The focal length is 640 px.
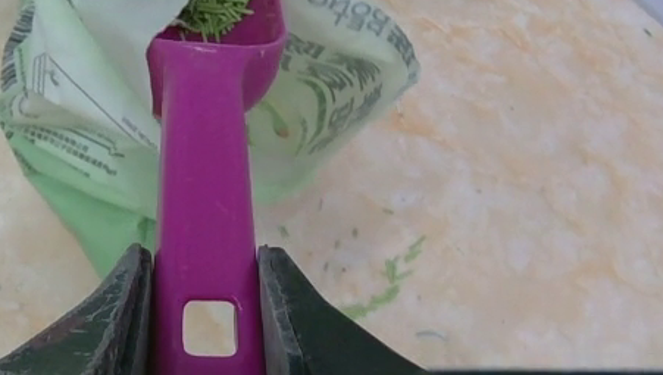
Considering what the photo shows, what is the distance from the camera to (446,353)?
0.395 m

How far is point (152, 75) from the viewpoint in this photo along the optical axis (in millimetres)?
189

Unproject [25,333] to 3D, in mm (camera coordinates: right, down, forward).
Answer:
(-172, 82, 338)

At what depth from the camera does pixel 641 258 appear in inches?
18.03

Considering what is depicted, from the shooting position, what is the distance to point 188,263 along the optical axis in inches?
5.08

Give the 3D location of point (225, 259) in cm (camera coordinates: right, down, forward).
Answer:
(-2.2, 1.5, 13.2)

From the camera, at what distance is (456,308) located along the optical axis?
0.410 meters

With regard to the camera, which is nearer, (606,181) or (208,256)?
(208,256)

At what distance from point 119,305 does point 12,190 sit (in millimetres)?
315

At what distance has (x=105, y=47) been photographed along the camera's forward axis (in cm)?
21.1

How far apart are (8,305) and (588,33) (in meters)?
0.476

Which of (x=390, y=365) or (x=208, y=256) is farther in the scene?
(x=208, y=256)

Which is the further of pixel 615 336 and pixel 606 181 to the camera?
pixel 606 181

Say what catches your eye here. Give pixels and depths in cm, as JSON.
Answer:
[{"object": "purple scoop", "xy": [205, 183], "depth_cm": 14.6}]

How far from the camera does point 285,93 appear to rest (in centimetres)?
24.8

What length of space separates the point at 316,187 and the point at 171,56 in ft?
0.815

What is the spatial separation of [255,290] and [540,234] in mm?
353

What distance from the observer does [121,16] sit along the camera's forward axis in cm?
20.4
